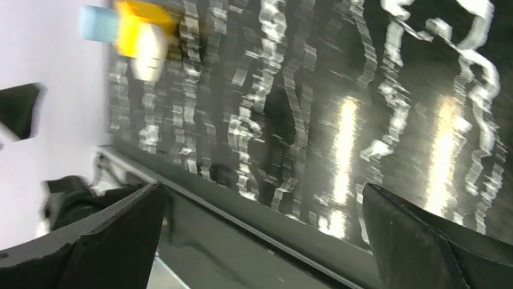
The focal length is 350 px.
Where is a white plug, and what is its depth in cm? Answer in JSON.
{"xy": [151, 49], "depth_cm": 42.3}
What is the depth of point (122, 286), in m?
0.107
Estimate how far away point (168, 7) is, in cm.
47.4
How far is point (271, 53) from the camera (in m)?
0.321
